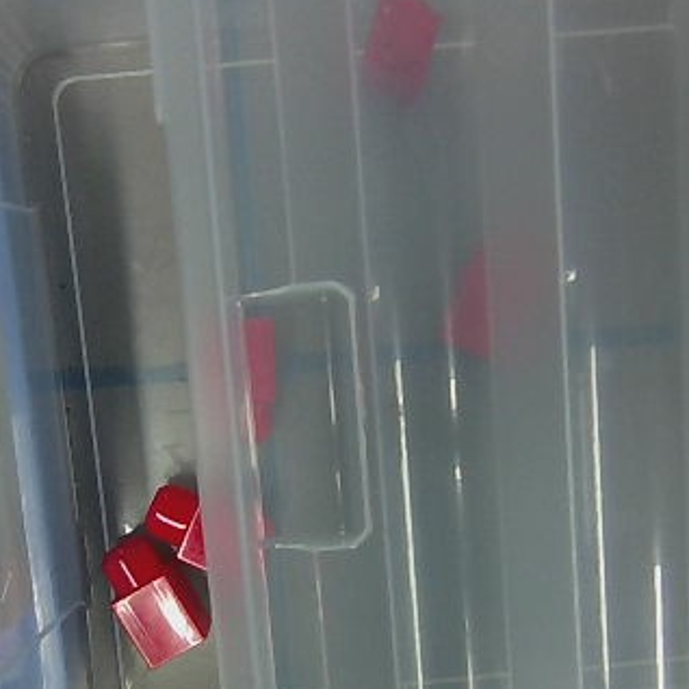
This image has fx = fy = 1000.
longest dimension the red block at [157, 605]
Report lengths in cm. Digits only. 5.9
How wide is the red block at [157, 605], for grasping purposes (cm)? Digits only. 3.5
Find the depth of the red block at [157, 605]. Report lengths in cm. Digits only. 46.9
